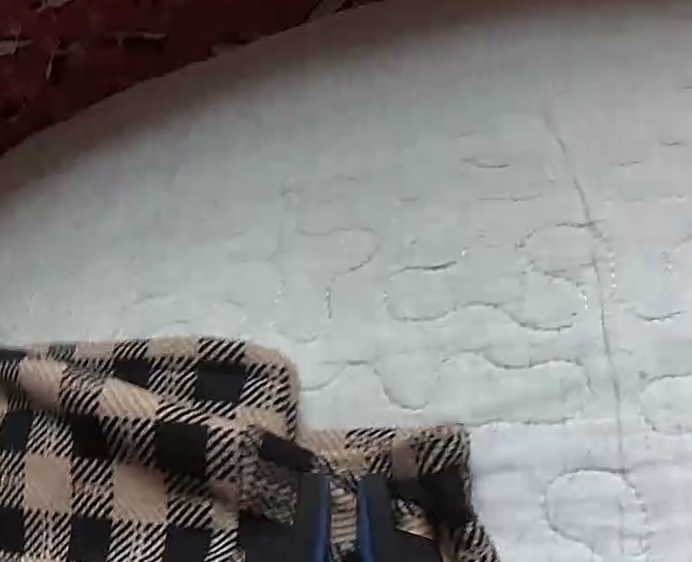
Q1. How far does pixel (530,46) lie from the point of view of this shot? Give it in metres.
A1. 0.196 m.

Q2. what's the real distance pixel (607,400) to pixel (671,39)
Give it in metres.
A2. 0.149 m.

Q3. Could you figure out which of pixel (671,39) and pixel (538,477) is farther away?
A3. Pixel (671,39).

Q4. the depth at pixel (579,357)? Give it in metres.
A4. 0.126 m.

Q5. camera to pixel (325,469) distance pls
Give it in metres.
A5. 0.125 m.

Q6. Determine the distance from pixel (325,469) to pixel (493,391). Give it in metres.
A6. 0.046 m.

